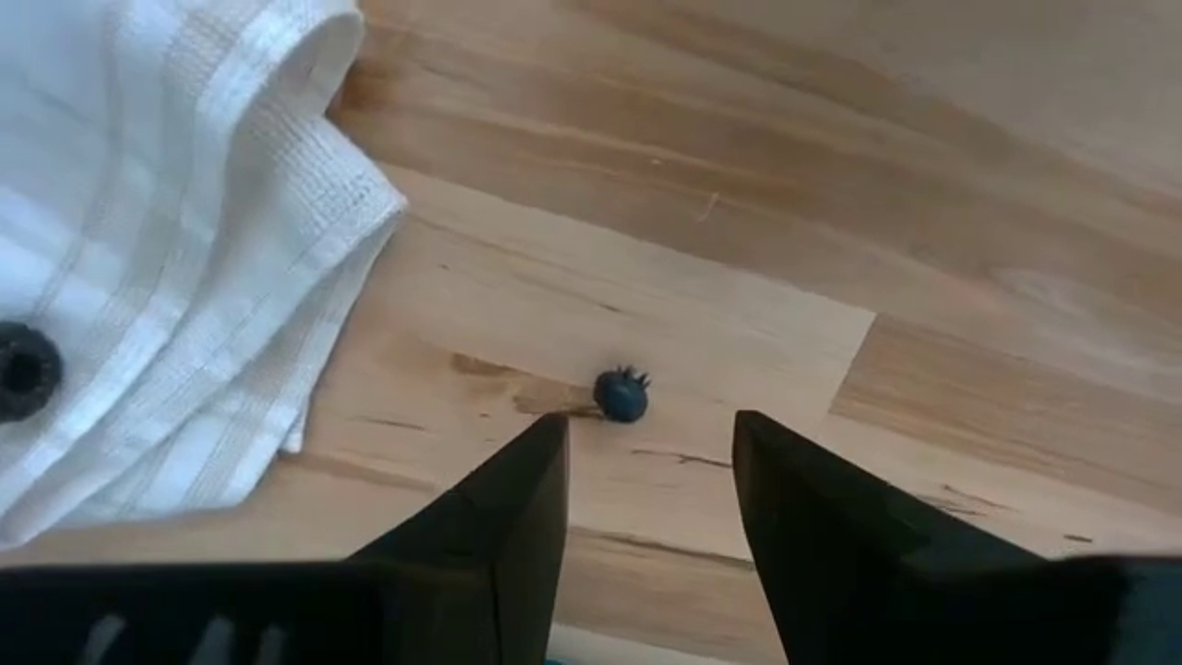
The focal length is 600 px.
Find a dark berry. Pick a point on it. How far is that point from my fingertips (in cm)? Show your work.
Where the fingertips would meet: at (660, 436), depth ≈ 10.9 cm
Dark berry: at (621, 386), depth ≈ 15.6 cm
Ahead = object depth − fingertip depth = 15.6 − 10.9 = 4.7 cm
Right of the fingertips ≈ -0.6 cm
Down from the fingertips ≈ -0.5 cm
Total distance = √(ahead² + right² + down²) = √(4.7² + (-0.6)² + (-0.5)²) = 4.8 cm
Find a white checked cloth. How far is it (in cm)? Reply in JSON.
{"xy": [198, 211], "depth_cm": 12.1}
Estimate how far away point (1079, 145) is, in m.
0.145
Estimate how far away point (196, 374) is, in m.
0.146
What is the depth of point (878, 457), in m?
0.178
